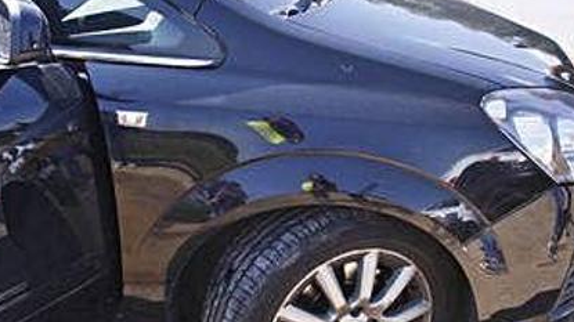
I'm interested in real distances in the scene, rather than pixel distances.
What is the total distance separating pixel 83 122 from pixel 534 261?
127 cm

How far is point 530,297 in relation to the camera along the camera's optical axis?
2.35 metres

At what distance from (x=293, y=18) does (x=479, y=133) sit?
597 mm

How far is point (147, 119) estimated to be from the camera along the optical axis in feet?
6.95

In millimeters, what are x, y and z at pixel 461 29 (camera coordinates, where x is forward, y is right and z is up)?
(2646, 566, 429)

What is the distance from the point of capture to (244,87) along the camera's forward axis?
2122 millimetres

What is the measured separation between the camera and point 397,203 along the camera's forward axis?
84.9 inches

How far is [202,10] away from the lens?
85.5 inches

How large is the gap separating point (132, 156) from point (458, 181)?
841mm

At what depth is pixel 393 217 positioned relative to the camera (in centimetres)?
221

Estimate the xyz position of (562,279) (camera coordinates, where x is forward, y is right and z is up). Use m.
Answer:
(2.38, 0.82, -0.36)

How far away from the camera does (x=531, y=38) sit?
9.31 ft

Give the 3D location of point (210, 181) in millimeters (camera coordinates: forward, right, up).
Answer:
(2148, -187, -52)

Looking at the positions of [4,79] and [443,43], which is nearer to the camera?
[4,79]

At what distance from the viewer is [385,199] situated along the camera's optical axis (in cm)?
215

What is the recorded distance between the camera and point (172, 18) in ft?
7.13

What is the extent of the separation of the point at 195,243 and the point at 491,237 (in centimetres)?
80

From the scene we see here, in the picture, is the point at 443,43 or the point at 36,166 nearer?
the point at 36,166

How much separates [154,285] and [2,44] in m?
0.73

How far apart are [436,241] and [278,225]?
434mm
